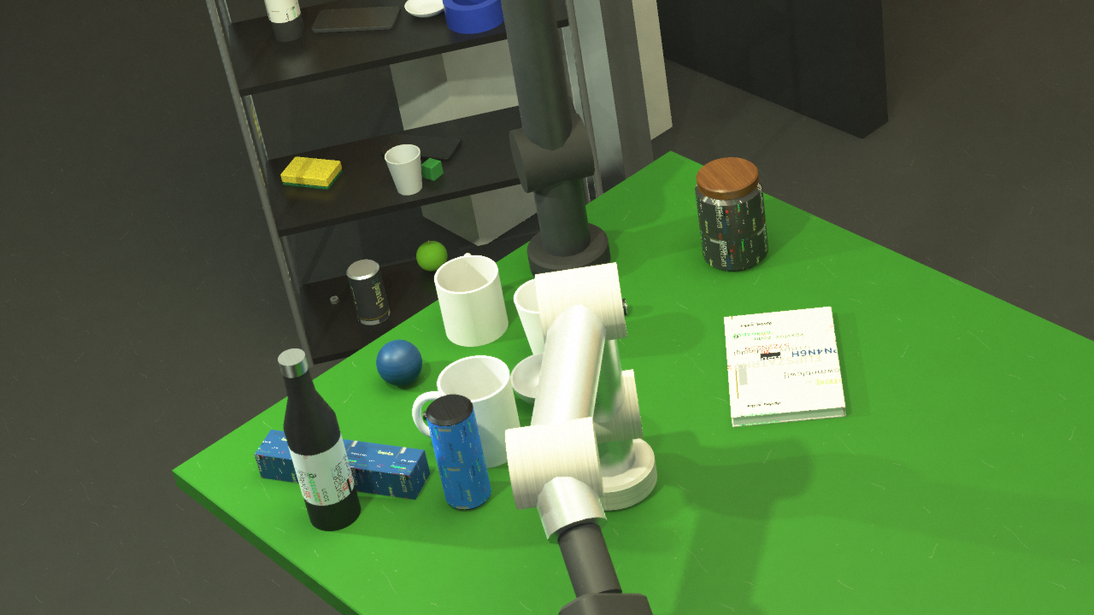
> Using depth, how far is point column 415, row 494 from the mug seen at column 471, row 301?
0.29 metres.
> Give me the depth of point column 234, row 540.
3.65 metres.
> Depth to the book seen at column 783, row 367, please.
2.41 metres.
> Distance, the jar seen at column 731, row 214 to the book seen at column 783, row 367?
0.23 metres.
